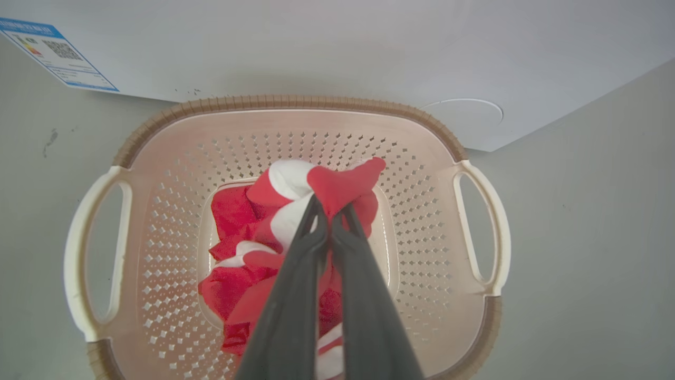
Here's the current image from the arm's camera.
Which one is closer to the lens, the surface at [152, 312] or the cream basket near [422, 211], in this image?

The surface at [152, 312]

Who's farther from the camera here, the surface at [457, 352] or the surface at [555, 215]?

The surface at [555, 215]

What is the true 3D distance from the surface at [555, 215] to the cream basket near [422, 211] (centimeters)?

29.7 centimeters

